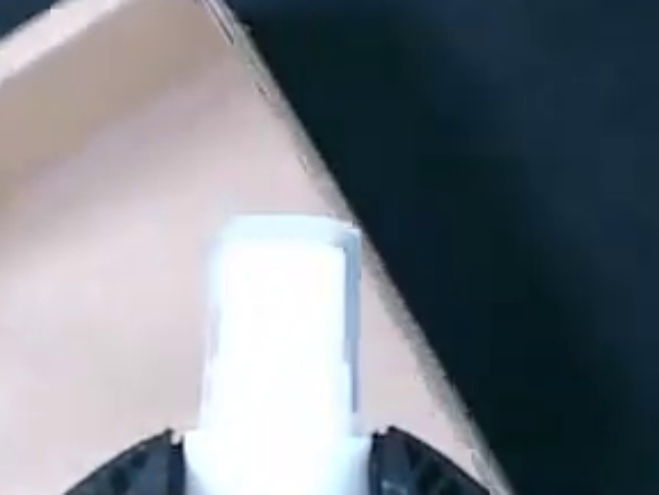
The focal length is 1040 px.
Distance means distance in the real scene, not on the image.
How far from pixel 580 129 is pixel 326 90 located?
0.181 ft

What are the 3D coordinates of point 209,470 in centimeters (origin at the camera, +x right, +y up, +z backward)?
(-1.5, -2.7, -12.5)

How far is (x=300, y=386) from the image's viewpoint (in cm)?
13.0

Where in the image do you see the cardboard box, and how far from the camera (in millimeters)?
(46,250), 239 millimeters

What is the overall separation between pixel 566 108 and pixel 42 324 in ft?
0.415

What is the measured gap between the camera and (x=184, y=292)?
9.26 inches

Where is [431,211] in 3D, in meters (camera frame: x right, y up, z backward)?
(0.022, 0.008, -0.228)

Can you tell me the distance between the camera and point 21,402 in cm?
24.1

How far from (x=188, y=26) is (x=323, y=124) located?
36mm

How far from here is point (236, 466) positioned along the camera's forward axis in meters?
0.125

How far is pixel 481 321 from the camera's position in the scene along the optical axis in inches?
8.90

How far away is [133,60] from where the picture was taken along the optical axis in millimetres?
219

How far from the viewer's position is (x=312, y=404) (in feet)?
0.423

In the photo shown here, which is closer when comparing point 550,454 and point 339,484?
point 339,484

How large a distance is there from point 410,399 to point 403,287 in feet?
0.082

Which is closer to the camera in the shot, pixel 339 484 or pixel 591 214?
pixel 339 484

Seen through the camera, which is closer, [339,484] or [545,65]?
[339,484]

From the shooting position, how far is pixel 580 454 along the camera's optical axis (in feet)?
0.732
